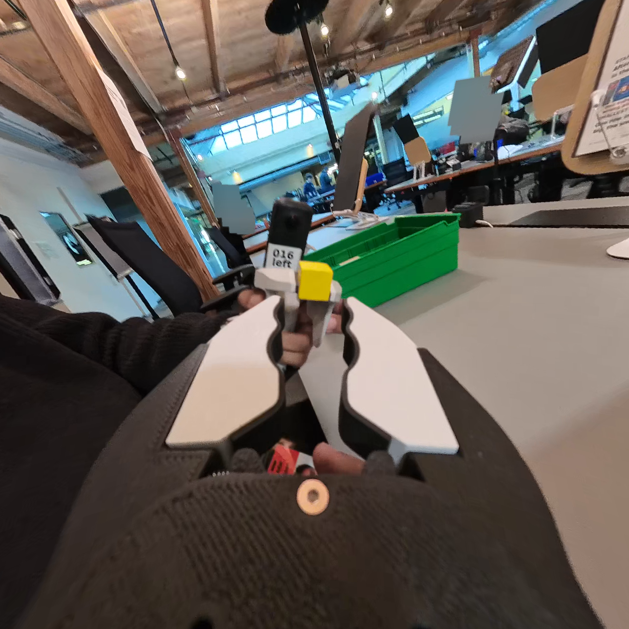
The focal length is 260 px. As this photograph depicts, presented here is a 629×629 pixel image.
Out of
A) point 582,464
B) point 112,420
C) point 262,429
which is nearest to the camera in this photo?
point 262,429

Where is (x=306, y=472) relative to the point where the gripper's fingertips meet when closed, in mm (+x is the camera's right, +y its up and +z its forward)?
(-7, -150, 93)

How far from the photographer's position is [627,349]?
0.24 meters

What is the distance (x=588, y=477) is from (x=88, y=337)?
0.50 metres

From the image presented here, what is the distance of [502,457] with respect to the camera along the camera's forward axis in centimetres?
6.2

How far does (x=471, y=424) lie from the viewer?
69 millimetres

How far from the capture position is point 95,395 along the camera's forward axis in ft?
0.84

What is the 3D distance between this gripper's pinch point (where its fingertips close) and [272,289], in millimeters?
54

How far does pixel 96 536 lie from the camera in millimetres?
48

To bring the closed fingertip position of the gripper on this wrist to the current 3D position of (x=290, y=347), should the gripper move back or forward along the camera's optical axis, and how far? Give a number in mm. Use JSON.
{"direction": "forward", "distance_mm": 113}

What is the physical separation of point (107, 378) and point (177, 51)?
569.7cm

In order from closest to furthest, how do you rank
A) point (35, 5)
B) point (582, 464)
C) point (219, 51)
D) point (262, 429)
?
point (262, 429), point (582, 464), point (35, 5), point (219, 51)

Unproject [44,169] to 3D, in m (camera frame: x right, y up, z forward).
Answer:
(-3.996, 2.139, 3.904)

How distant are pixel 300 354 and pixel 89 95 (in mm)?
2057

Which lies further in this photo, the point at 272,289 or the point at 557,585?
the point at 272,289

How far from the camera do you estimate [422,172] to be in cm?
268.0

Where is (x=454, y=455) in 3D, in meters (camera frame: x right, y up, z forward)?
(0.033, -0.033, 0.062)

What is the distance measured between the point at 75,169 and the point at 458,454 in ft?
22.52

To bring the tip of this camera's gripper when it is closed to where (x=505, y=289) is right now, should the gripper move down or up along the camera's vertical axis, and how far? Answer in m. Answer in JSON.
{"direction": "up", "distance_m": 0.030}

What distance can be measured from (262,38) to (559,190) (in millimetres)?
5194

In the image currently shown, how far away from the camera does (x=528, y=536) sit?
49mm

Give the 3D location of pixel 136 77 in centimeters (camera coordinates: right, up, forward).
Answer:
(-248.8, 331.8, 369.5)

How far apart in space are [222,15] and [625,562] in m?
5.61

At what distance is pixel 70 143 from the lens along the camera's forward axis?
450.2cm

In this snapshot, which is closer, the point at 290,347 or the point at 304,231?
the point at 290,347

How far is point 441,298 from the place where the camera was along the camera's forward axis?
17.32 inches
